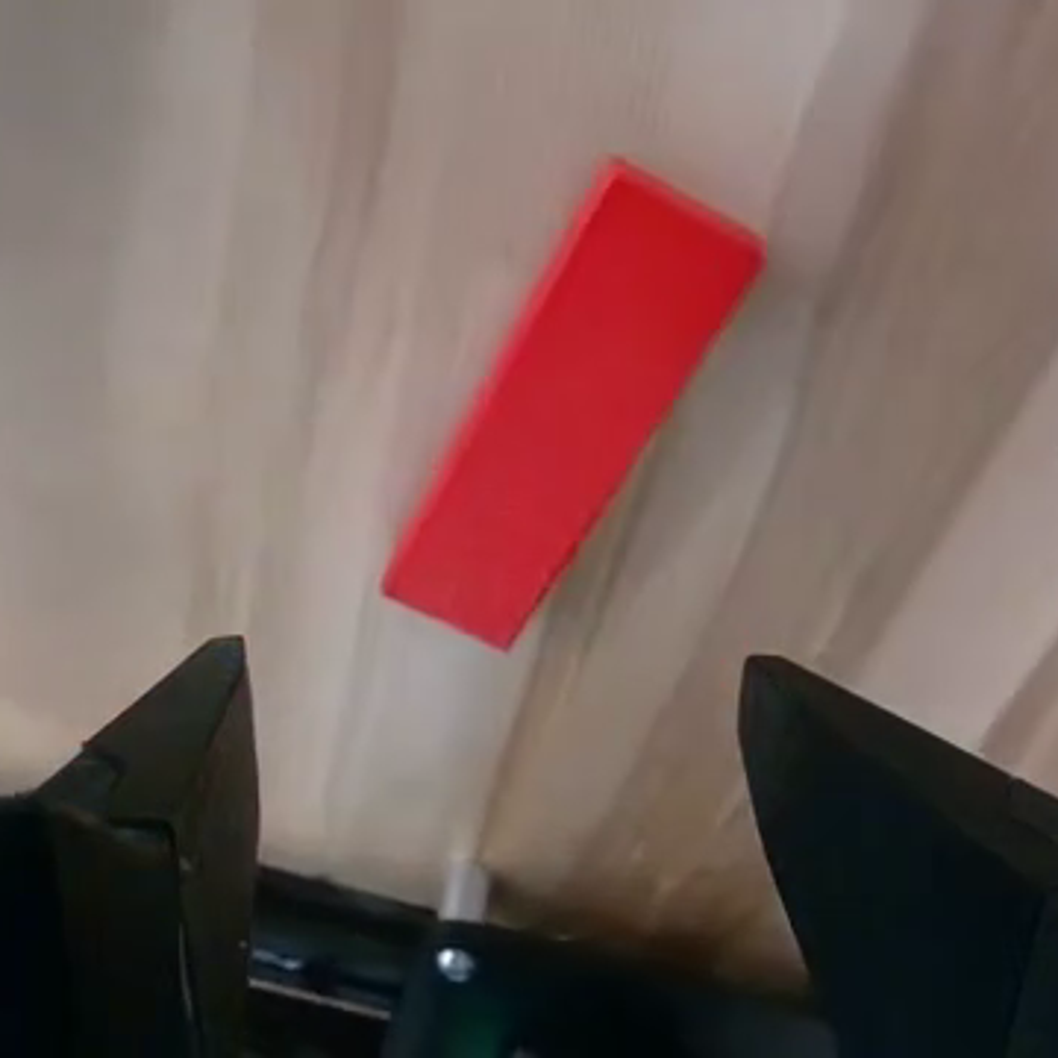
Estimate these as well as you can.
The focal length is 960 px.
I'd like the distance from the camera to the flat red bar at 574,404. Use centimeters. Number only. 16
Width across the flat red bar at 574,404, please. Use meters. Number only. 0.03
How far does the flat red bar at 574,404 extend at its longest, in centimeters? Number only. 9
